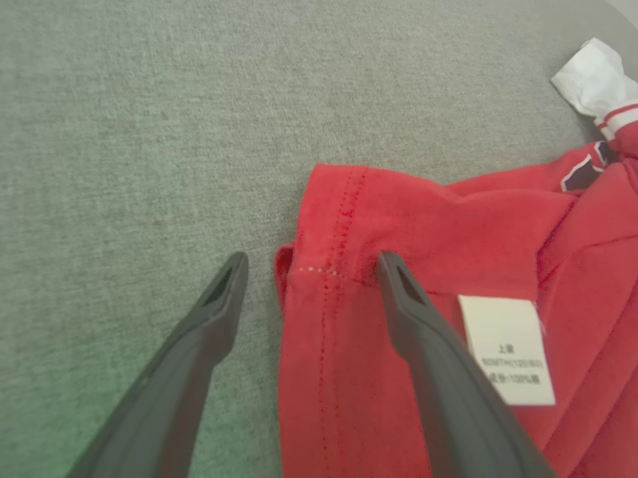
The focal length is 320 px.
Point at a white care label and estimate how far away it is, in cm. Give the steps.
Pixel: (500, 319)
Opposite edges: (496, 297), (517, 404)
Size in the image = sqrt((517 - 496)**2 + (404 - 297)**2) = 109 px
Real size ~ 3.2 cm
Distance = focal length * real size / size in the image = 320 * 3.2 / 109 = 9.4 cm
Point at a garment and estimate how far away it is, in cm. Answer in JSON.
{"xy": [591, 234], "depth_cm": 12.5}
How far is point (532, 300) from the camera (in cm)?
10.8
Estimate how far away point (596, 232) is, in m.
0.126
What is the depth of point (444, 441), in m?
0.061
